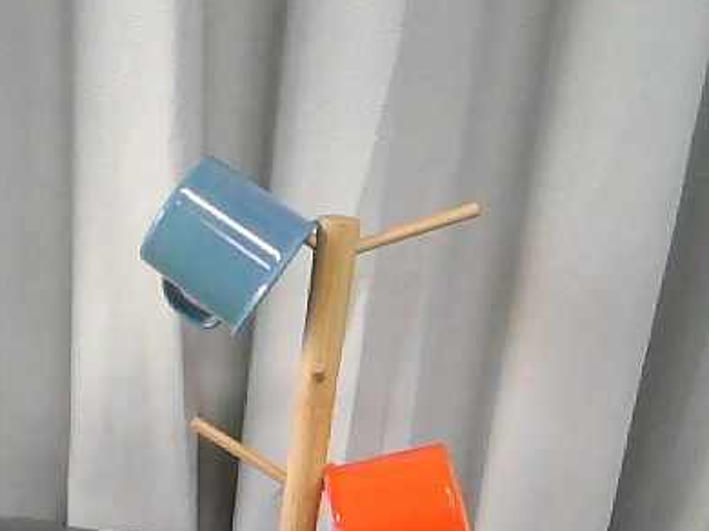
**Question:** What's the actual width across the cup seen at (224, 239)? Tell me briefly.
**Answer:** The cup seen at (224, 239): about 2.6 inches.

